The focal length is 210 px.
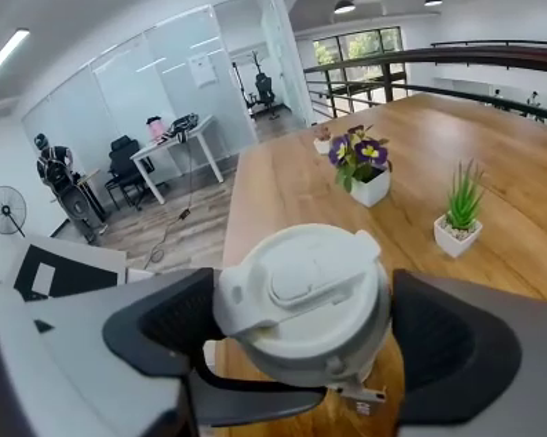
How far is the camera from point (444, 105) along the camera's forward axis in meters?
0.58

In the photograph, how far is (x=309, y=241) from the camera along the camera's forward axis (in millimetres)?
101

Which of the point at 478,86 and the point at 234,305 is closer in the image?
the point at 234,305

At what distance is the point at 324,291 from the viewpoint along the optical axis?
8.4cm

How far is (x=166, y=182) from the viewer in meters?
3.30

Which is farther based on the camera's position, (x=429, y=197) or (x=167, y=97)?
(x=167, y=97)

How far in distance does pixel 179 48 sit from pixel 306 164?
10.190 ft

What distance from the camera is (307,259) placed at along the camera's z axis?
0.10 m

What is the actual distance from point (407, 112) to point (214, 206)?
1.97m

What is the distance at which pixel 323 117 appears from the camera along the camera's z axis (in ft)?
9.64

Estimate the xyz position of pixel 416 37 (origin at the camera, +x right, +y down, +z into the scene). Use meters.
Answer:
(3.861, -4.748, 3.443)

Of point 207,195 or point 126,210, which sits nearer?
point 207,195

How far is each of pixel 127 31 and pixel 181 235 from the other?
298.7 centimetres

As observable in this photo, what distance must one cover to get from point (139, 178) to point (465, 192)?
138.36 inches

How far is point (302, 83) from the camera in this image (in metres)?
2.61

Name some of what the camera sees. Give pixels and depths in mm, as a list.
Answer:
- white lid (303, 283): 87 mm

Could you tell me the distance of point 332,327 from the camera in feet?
0.31

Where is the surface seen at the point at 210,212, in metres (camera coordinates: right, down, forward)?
(-0.647, -0.045, 2.128)
